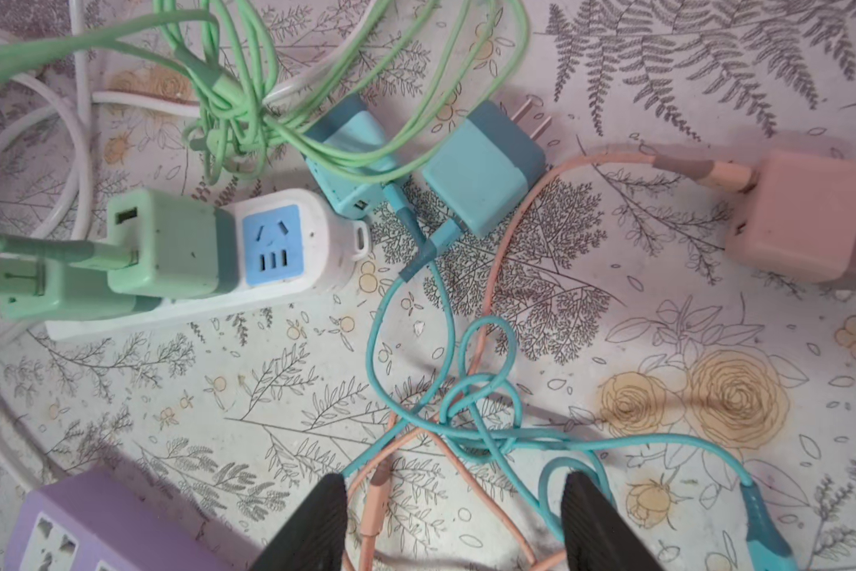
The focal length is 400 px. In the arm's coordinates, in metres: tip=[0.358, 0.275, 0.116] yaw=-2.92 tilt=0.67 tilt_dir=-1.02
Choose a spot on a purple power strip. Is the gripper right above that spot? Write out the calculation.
Purple power strip: pixel (121, 545)
Spot straight below the gripper: (504, 427)
Gap right in the picture ≈ -0.199 m
Gap up in the picture ≈ -0.064 m
Picture right, in the arm's axes = (cos(yaw), sin(yaw)) = (cos(-2.92), sin(-2.92)) = (-0.976, -0.220)
Picture up, in the arm's axes = (-sin(yaw), cos(yaw)) = (0.220, -0.976)
Move = gap right × picture right + gap up × picture up = -0.199 × (-0.976, -0.220) + (-0.064) × (0.220, -0.976) = (0.180, 0.106) m
New position = tip + move = (0.358, 0.275) + (0.180, 0.106) = (0.538, 0.381) m
Length of the move = √(0.180² + 0.106²) = 0.209 m
Lined up (within 0.02 m)? 0.209 ≥ 0.02, so no
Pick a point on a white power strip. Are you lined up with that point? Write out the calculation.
White power strip: pixel (317, 240)
Spot straight below the gripper: (504, 427)
Gap right in the picture ≈ -0.089 m
Gap up in the picture ≈ 0.082 m
Picture right, in the arm's axes = (cos(yaw), sin(yaw)) = (cos(-2.92), sin(-2.92)) = (-0.976, -0.220)
Picture up, in the arm's axes = (-sin(yaw), cos(yaw)) = (0.220, -0.976)
Move = gap right × picture right + gap up × picture up = -0.089 × (-0.976, -0.220) + 0.082 × (0.220, -0.976) = (0.105, -0.060) m
New position = tip + move = (0.358, 0.275) + (0.105, -0.060) = (0.463, 0.215) m
Length of the move = √(0.105² + (-0.060)²) = 0.121 m
Lined up (within 0.02 m)? 0.121 ≥ 0.02, so no
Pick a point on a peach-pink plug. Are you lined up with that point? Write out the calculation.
Peach-pink plug: pixel (807, 215)
Spot straight below the gripper: (504, 427)
Gap right in the picture ≈ 0.119 m
Gap up in the picture ≈ 0.081 m
Picture right, in the arm's axes = (cos(yaw), sin(yaw)) = (cos(-2.92), sin(-2.92)) = (-0.976, -0.220)
Picture up, in the arm's axes = (-sin(yaw), cos(yaw)) = (0.220, -0.976)
Move = gap right × picture right + gap up × picture up = 0.119 × (-0.976, -0.220) + 0.081 × (0.220, -0.976) = (-0.098, -0.105) m
New position = tip + move = (0.358, 0.275) + (-0.098, -0.105) = (0.260, 0.170) m
Length of the move = √((-0.098)² + (-0.105)²) = 0.144 m
Lined up (within 0.02 m)? 0.144 ≥ 0.02, so no
